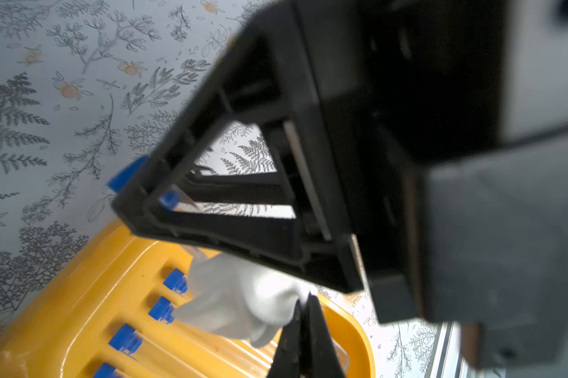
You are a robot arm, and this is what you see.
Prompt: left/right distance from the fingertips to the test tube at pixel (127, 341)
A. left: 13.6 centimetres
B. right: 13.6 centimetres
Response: A.

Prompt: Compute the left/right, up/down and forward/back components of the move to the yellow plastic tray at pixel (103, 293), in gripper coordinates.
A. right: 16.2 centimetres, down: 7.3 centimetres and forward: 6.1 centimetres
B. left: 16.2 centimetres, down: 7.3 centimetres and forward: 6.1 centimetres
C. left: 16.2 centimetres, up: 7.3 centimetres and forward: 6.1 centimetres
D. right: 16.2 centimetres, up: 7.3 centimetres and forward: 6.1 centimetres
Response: B.

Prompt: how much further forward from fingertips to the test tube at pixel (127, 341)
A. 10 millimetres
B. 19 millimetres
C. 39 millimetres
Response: C.

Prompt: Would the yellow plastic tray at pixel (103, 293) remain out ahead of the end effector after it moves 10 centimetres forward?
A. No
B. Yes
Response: A.

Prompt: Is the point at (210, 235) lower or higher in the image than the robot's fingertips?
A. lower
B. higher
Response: B.

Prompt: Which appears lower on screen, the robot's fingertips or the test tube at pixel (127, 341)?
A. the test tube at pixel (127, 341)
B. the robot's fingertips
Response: A.

